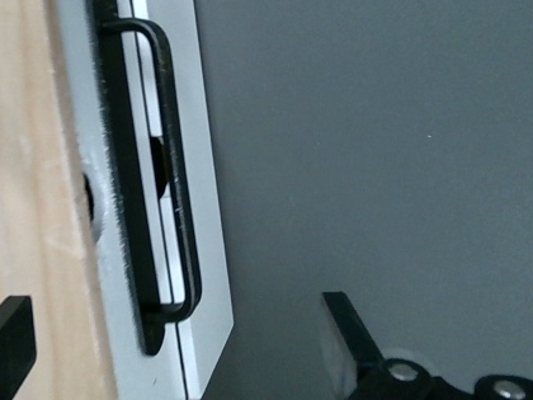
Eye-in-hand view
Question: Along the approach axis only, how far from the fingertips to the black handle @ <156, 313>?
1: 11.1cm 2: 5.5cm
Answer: 1

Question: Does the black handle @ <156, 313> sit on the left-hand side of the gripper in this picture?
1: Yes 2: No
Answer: 1

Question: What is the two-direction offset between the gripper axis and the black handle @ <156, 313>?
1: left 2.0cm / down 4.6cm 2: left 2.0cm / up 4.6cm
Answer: 1

